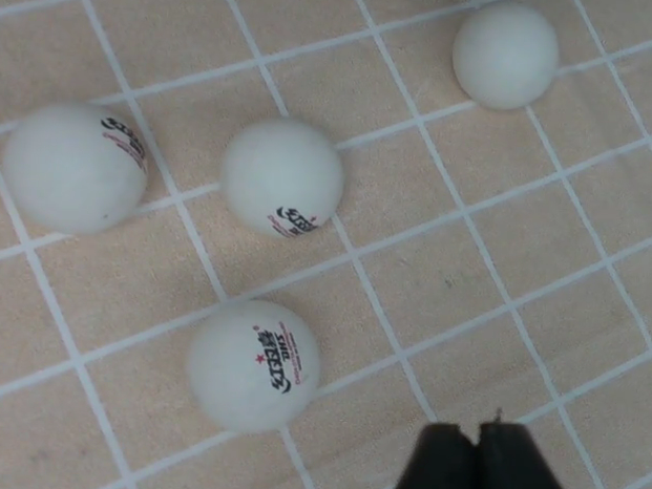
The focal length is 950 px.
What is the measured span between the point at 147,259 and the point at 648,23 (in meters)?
0.24

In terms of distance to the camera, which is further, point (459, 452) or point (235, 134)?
point (235, 134)

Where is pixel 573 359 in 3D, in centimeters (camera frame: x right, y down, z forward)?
(9.3, 4.4, 34.9)

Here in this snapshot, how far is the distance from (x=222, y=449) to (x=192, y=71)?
0.437 feet

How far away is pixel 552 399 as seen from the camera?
34.2cm

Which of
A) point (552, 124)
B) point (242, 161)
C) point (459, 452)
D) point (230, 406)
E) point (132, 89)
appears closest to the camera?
point (459, 452)

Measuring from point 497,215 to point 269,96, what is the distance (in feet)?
0.32

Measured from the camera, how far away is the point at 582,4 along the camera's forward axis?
1.325ft

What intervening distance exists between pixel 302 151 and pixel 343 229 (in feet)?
0.15

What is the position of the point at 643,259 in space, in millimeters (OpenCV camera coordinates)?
(128, 6, 372)

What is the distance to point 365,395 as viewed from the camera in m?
0.33

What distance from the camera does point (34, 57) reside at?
33.5 cm

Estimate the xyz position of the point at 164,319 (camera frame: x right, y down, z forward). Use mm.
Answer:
(-52, 24, 317)

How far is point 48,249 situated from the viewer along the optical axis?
12.43 inches

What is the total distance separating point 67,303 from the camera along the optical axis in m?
0.31

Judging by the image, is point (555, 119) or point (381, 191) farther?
point (555, 119)

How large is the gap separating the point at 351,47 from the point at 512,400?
14.7 centimetres

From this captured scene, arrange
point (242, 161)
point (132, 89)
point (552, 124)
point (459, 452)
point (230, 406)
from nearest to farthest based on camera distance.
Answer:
point (459, 452) < point (230, 406) < point (242, 161) < point (132, 89) < point (552, 124)

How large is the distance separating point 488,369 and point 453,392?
17 mm

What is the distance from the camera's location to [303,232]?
1.034 ft

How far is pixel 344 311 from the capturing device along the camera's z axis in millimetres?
333

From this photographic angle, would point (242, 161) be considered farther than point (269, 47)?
No

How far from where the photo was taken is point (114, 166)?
291 millimetres
